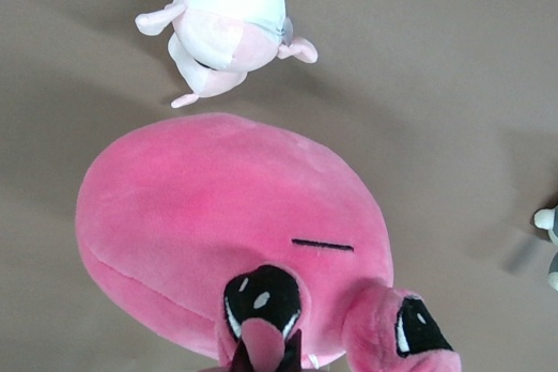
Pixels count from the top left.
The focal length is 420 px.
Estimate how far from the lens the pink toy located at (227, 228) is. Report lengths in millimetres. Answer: 190 millimetres
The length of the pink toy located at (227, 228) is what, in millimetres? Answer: 180 millimetres
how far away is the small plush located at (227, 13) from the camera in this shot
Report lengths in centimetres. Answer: 35.0 centimetres
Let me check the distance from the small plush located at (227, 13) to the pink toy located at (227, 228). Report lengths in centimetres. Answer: 23.9 centimetres
